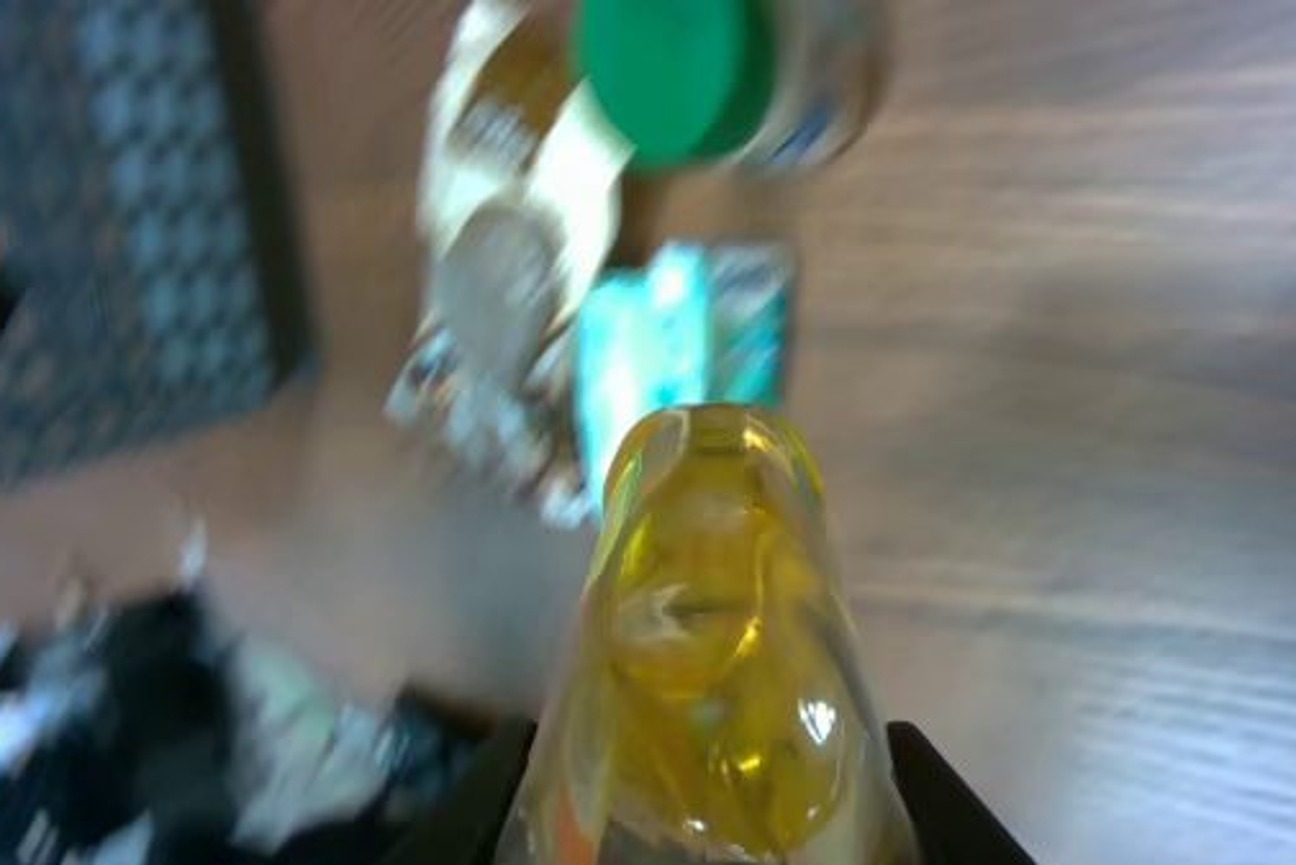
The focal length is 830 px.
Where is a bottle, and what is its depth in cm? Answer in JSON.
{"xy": [730, 78], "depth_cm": 23.1}
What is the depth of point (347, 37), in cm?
48.2
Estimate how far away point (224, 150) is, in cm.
51.6
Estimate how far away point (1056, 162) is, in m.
0.26
